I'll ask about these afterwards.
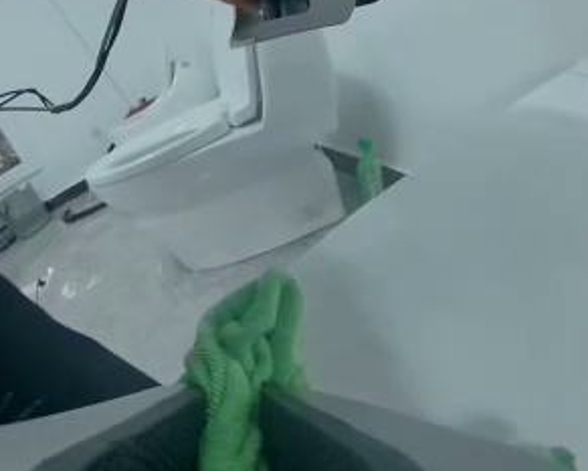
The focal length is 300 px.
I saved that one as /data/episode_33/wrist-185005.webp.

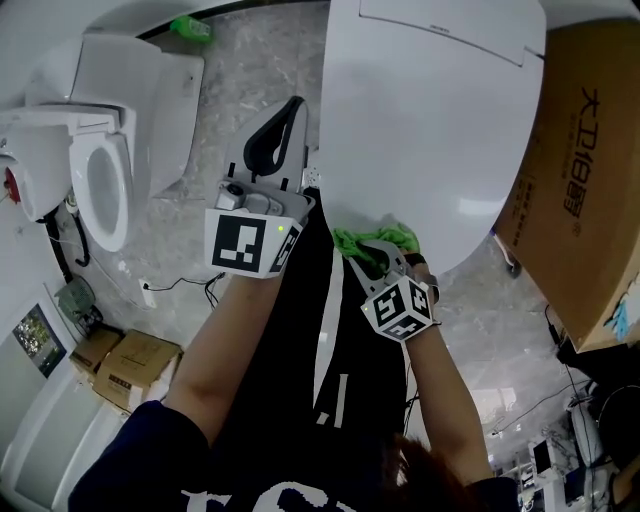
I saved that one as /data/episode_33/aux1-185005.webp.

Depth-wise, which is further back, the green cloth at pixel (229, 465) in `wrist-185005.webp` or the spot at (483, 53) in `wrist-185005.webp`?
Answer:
The spot at (483, 53) in `wrist-185005.webp`.
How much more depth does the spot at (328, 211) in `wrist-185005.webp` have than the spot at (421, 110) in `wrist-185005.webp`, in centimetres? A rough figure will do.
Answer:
22 centimetres.
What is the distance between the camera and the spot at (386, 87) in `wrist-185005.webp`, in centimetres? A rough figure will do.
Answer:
90 centimetres.
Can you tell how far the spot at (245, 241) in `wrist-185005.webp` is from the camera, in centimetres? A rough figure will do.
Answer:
99 centimetres.
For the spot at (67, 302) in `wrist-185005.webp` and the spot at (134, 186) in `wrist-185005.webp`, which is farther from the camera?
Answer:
The spot at (67, 302) in `wrist-185005.webp`.
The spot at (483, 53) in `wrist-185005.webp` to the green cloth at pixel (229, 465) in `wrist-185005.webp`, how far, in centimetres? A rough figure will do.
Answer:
83 centimetres.
